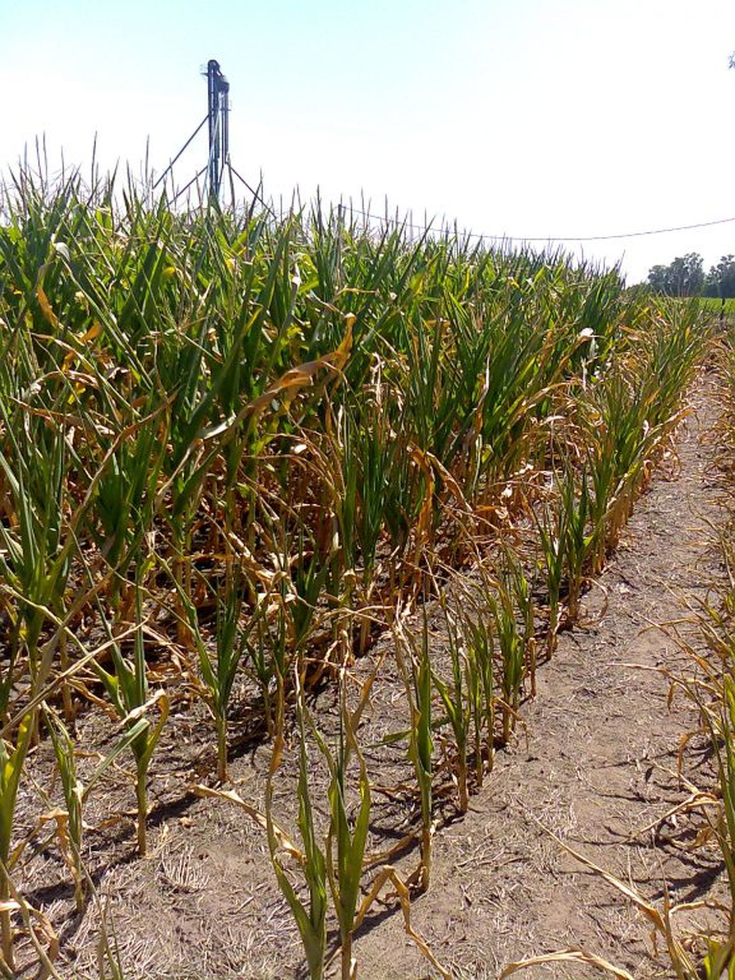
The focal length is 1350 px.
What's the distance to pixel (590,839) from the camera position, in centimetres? 361.1 centimetres
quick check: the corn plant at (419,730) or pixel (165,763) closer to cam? the corn plant at (419,730)
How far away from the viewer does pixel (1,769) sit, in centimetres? 302.1 centimetres
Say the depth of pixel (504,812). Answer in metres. 3.736 metres
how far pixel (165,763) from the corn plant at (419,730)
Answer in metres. 0.926 metres
